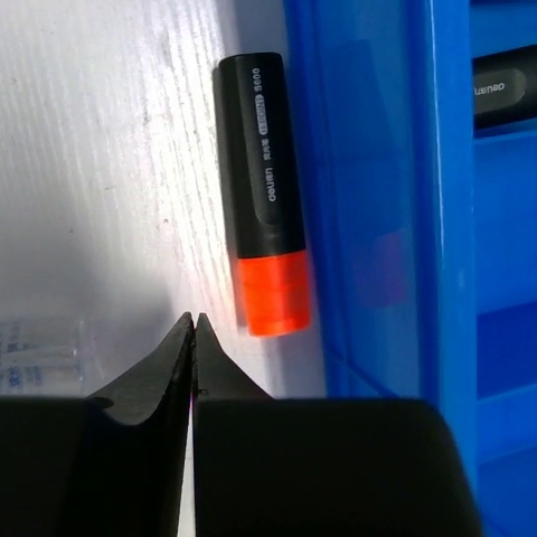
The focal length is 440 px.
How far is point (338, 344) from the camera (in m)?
0.172
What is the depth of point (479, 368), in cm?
15.9
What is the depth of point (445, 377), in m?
0.105
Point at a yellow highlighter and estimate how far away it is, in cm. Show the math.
Pixel: (525, 73)
Opposite edges: (516, 49), (528, 119)
Span in the image = √((528 − 516)² + (119 − 49)²) = 71 px
True span ≈ 2.7 cm
Distance = focal length × true span / span in the image = 440 × 2.7 / 71 = 16.7 cm
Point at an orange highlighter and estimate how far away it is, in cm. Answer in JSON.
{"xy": [264, 190], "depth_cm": 16.1}
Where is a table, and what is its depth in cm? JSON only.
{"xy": [21, 134], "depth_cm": 15.4}
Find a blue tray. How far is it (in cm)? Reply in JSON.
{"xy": [379, 224], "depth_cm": 12.4}
